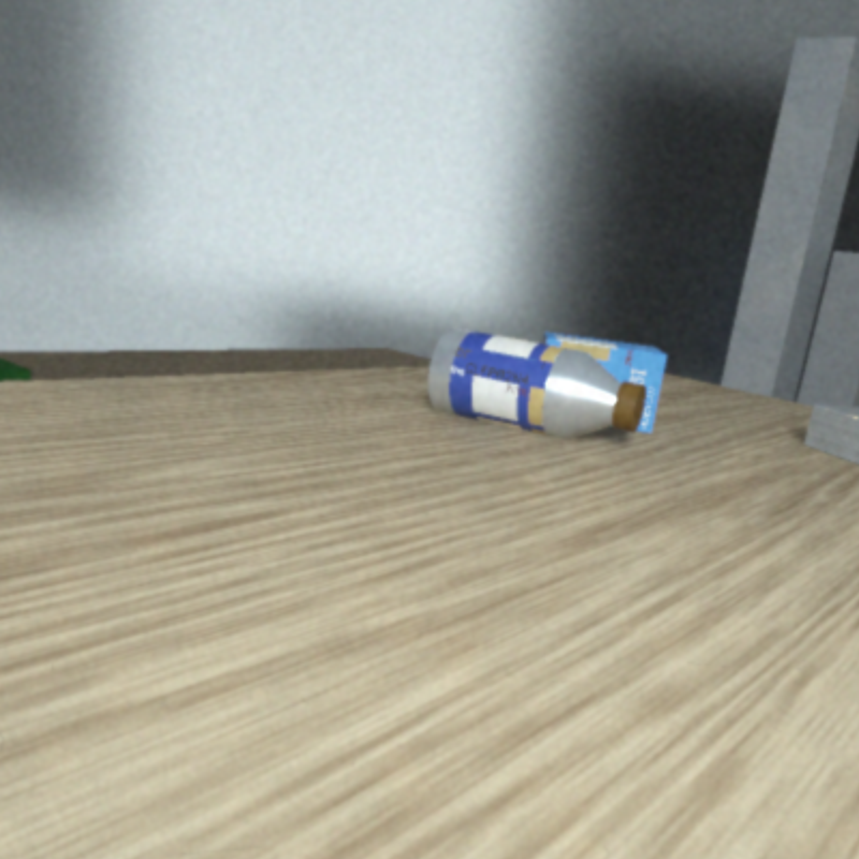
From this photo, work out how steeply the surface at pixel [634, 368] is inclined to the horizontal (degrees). 90
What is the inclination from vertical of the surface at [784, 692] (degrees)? 90
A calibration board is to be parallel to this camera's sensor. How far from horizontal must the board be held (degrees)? 78
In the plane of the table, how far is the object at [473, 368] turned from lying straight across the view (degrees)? 27
